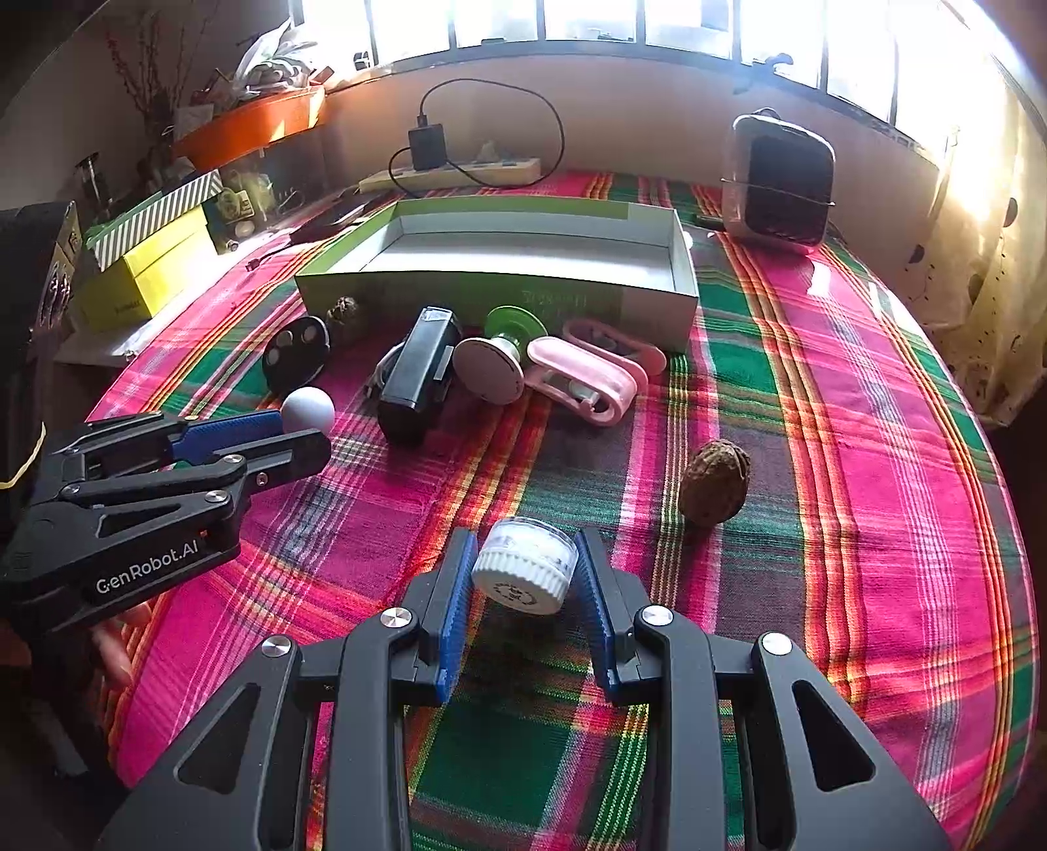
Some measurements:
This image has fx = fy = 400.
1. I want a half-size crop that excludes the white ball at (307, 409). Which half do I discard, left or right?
left
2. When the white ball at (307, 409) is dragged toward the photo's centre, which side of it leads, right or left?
right
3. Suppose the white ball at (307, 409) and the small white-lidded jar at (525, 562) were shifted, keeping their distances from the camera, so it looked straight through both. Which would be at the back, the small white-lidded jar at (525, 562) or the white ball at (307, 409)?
the white ball
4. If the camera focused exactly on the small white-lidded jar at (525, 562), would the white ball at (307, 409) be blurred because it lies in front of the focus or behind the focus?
behind the focus
